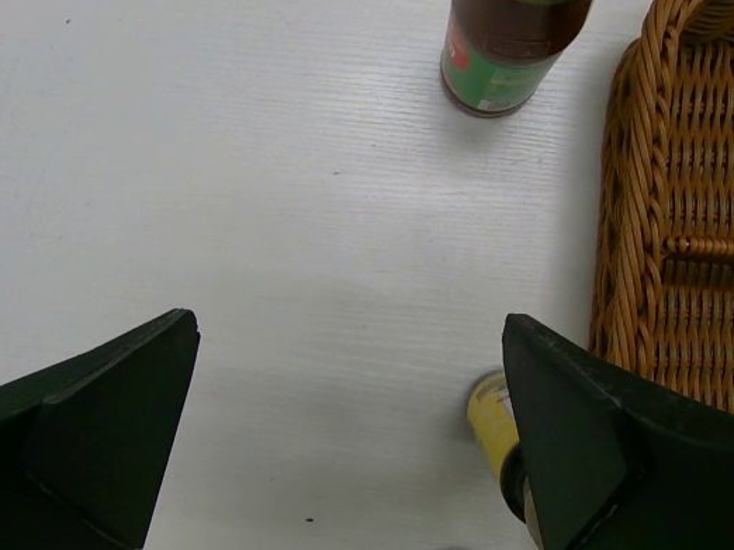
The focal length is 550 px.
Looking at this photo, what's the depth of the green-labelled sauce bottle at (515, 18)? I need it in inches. That's 7.3 inches.
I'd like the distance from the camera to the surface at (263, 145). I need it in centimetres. About 30.8 centimetres.
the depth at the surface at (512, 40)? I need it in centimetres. The surface at (512, 40) sits about 19.7 centimetres away.
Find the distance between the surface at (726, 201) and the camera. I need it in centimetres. Depth: 28.6 centimetres.
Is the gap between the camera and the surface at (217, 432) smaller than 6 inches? no
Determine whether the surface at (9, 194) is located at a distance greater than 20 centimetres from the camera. yes
